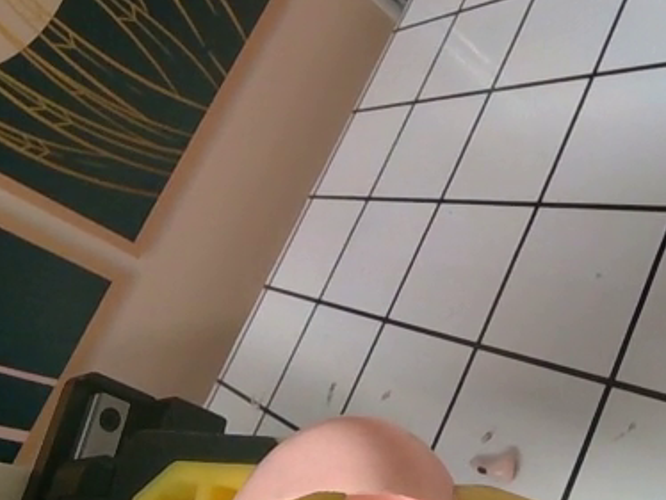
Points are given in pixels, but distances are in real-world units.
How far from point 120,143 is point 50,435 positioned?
21.65 inches

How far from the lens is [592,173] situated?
42.3 centimetres

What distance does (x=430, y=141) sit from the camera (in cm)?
58.6

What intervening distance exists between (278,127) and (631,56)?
410 millimetres

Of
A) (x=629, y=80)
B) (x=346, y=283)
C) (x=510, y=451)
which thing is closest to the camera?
(x=510, y=451)

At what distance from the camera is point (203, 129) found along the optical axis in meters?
0.732

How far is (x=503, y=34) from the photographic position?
0.578 meters

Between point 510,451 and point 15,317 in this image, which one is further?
point 15,317

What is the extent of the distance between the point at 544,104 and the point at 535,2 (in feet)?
0.397

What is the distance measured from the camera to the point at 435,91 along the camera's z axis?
620 mm

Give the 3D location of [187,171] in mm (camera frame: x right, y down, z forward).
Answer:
(-146, -79, 726)

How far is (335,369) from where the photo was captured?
53.5cm

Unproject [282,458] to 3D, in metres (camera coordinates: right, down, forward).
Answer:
(-0.008, 0.034, 0.114)

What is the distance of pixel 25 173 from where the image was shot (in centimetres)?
65.5

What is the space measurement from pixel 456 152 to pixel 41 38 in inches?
15.39

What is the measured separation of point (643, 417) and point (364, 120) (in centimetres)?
44.6

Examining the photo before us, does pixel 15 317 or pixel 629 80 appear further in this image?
pixel 15 317

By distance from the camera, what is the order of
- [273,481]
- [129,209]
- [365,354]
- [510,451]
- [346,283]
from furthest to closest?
[129,209] > [346,283] > [365,354] > [510,451] > [273,481]

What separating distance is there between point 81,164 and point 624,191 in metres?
0.493

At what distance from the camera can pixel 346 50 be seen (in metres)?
0.806

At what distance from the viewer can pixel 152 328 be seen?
2.354 feet

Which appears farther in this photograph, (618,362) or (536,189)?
(536,189)

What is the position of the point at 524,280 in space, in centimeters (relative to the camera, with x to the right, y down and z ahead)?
(11.8, 1.9, 42.4)
